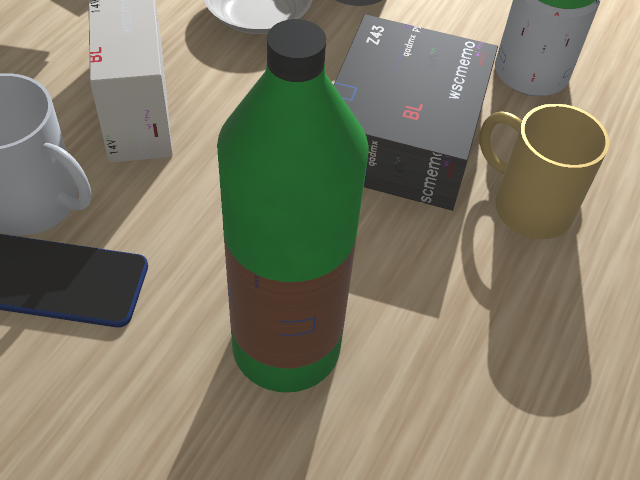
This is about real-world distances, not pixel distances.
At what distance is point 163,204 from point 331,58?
0.257 meters

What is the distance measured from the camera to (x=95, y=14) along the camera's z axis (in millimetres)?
735

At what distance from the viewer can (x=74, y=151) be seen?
0.773 m

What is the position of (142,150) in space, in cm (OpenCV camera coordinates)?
(-16.5, -8.3, 76.1)

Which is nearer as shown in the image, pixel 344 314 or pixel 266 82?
pixel 266 82

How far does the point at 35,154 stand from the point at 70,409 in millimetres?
202

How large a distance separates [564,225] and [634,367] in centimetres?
13.9

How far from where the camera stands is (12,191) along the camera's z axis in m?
0.666

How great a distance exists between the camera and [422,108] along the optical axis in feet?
2.401

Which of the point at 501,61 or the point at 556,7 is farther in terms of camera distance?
the point at 501,61

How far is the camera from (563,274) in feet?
2.349

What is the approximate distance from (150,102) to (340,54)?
246 millimetres

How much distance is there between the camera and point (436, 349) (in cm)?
66.5

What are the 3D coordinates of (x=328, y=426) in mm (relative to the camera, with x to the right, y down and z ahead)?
(6, 142, 621)

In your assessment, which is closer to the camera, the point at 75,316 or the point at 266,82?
the point at 266,82

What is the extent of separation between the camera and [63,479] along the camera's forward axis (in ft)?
1.925

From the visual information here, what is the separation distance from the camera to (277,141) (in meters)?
0.435
